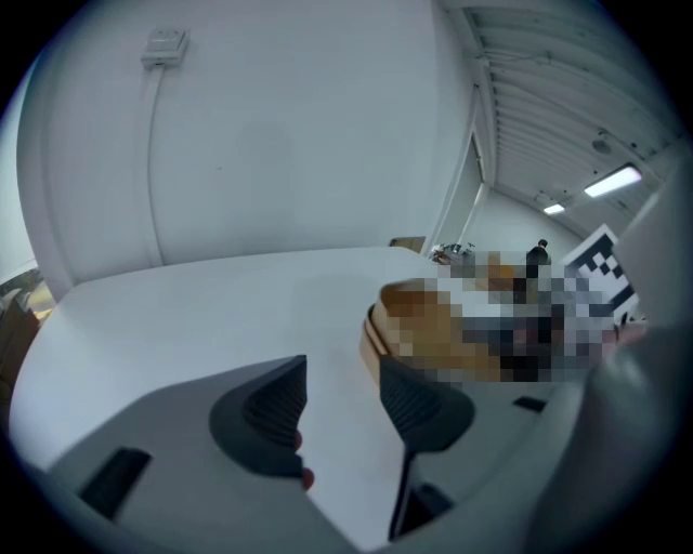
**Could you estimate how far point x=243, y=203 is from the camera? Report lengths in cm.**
Point x=243, y=203 sits about 37.0 centimetres away.

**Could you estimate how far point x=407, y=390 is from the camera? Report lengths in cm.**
Point x=407, y=390 sits about 6.6 centimetres away.

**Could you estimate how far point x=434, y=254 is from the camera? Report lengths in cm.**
Point x=434, y=254 sits about 219.5 centimetres away.

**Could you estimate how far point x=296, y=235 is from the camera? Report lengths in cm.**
Point x=296, y=235 sits about 53.3 centimetres away.

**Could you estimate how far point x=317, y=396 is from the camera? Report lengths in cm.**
Point x=317, y=396 sits about 16.1 centimetres away.

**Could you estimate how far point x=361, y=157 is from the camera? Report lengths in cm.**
Point x=361, y=157 sits about 53.3 centimetres away.

